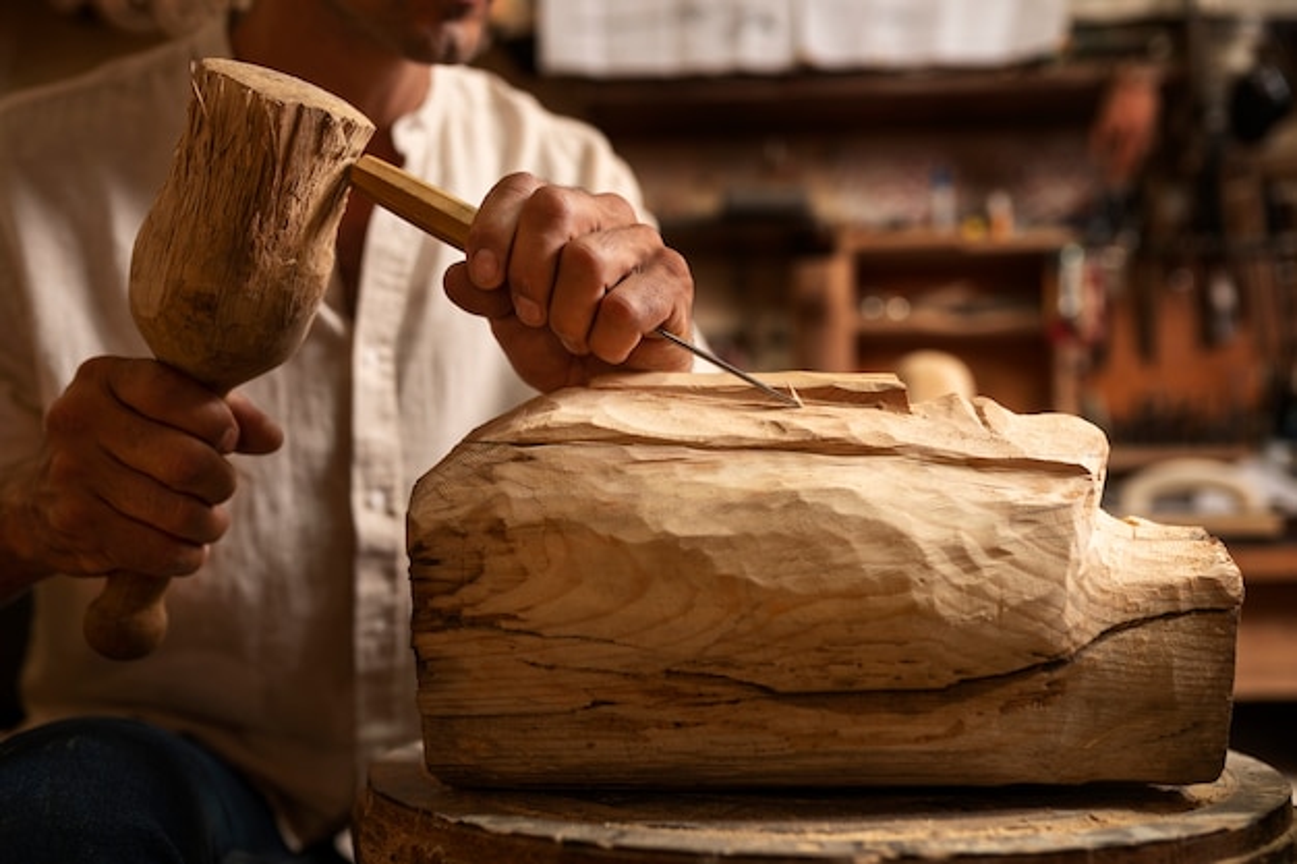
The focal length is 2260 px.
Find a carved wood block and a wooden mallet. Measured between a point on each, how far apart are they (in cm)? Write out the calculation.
Carved wood block: at (806, 597), depth ~ 107.5 cm
Wooden mallet: at (257, 260), depth ~ 112.8 cm
Gap in the image plane ~ 31.6 cm
Depth gap = 112.8 - 107.5 = 5.3 cm
Straight-line distance = sqrt(gap in the image plane**2 + depth gap**2) = sqrt(31.6**2 + 5.3**2) = 32.0 cm
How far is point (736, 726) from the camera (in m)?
1.092
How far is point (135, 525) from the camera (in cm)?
120.5
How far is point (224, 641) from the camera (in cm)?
144.4
